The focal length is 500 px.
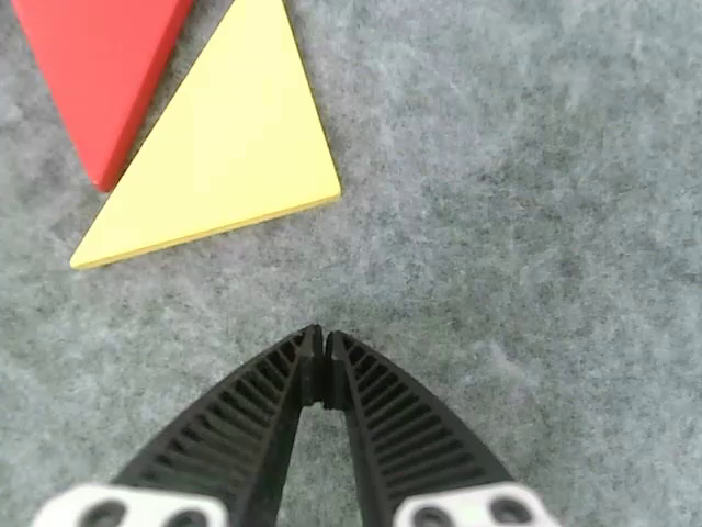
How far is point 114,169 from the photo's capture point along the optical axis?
0.435 ft

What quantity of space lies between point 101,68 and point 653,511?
19.5 centimetres

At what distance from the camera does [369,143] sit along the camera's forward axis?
0.136 meters

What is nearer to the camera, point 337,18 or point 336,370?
point 336,370

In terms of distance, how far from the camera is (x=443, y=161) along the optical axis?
138 mm

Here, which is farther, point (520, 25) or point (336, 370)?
point (520, 25)

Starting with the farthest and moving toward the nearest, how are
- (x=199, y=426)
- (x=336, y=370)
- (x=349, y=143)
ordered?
(x=349, y=143), (x=336, y=370), (x=199, y=426)

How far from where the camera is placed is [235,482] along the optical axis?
80mm

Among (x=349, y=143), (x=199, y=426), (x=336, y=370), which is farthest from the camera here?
(x=349, y=143)

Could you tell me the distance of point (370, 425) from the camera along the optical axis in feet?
0.308

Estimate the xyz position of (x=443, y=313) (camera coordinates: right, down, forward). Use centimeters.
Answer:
(2.7, 1.5, 13.6)

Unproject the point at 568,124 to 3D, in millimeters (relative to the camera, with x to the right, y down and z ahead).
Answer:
(63, -38, 141)

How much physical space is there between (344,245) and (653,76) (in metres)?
0.105

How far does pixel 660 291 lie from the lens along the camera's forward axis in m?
0.145

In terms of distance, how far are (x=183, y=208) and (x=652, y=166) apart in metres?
0.134

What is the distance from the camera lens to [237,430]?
0.090 m

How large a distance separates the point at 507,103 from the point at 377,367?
8.3 centimetres

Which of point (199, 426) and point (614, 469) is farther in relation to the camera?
point (614, 469)

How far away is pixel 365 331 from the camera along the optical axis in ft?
0.440

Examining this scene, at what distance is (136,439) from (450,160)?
111 mm

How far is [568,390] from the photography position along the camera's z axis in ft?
0.461

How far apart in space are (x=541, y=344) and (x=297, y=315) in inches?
2.70

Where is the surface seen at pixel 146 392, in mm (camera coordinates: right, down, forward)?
(-51, 35, 129)
